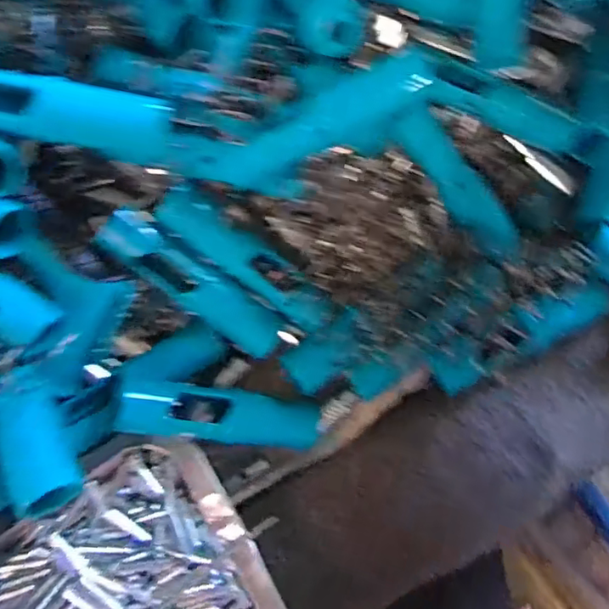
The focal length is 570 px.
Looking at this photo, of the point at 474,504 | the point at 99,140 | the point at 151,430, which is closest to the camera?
the point at 99,140

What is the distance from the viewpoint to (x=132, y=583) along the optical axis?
324 mm

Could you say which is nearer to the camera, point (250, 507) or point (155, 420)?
point (155, 420)

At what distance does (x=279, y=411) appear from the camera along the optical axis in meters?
0.363

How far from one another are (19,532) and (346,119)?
28.6 centimetres

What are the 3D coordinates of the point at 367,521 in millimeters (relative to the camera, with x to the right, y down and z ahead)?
(40, 128, 359)

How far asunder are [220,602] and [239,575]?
0.057 feet

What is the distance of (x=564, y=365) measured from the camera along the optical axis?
0.366 meters

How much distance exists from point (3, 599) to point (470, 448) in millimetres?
267

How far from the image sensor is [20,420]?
1.015 ft

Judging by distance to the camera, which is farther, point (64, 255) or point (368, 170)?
point (368, 170)

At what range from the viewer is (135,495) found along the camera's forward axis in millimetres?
344

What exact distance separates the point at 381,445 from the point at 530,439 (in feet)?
0.302

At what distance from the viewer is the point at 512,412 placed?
1.179 ft

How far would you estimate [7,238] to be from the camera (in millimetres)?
301

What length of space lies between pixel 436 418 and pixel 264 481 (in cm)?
11.3

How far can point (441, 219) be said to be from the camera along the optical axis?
1.263ft

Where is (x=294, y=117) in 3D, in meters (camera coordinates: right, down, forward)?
(-0.005, -0.101, 0.301)

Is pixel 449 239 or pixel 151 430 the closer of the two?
pixel 151 430

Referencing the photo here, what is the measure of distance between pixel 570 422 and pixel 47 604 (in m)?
0.310

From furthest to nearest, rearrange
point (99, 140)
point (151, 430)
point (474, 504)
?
point (474, 504) > point (151, 430) > point (99, 140)

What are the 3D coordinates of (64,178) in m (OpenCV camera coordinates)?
(-0.141, -0.076, 0.346)

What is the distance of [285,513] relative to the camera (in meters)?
0.366
